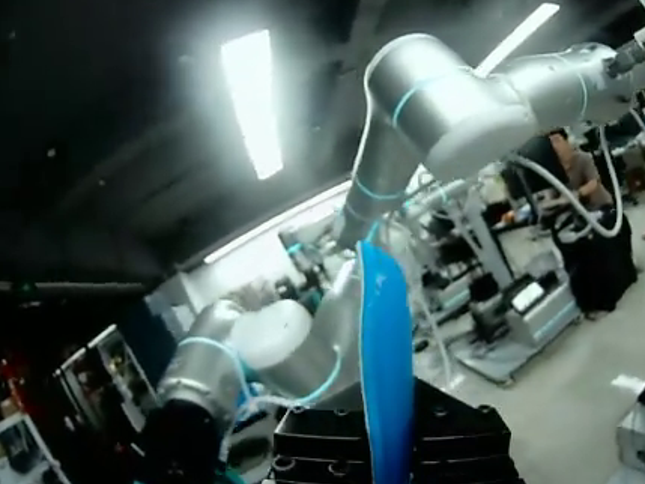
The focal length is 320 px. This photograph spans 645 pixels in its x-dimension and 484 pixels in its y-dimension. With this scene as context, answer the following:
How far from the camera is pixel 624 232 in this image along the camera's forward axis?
1367 millimetres

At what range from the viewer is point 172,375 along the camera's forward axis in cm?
30.7

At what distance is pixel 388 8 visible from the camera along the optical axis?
8.540ft

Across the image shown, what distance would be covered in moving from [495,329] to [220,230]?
4.561 m

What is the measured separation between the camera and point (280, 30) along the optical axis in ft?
7.974

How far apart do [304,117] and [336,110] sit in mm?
427

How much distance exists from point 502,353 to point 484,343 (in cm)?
26.5

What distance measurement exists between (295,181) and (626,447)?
531.4cm

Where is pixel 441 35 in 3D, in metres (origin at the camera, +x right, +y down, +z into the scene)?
(1.335, -2.690, 3.234)

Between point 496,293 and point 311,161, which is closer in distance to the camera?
point 496,293

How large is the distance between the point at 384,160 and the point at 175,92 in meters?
2.951

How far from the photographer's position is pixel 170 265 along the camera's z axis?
5273 mm

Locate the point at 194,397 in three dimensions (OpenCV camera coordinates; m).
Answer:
(-0.143, 0.156, 0.288)

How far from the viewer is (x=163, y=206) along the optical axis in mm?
4344

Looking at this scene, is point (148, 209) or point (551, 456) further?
point (148, 209)

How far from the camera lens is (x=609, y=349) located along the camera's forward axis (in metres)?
1.069

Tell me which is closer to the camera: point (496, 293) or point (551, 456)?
point (551, 456)

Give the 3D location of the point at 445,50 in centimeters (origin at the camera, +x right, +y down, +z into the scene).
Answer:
(13.4, -23.7, 31.3)

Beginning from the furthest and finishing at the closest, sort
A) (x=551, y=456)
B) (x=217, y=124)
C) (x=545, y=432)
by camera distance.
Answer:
(x=217, y=124) → (x=545, y=432) → (x=551, y=456)

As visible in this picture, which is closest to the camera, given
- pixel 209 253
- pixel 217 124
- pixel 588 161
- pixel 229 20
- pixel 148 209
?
pixel 588 161

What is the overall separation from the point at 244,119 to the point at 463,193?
2056 mm

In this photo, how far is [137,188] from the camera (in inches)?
140.73

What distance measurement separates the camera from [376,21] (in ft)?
8.029
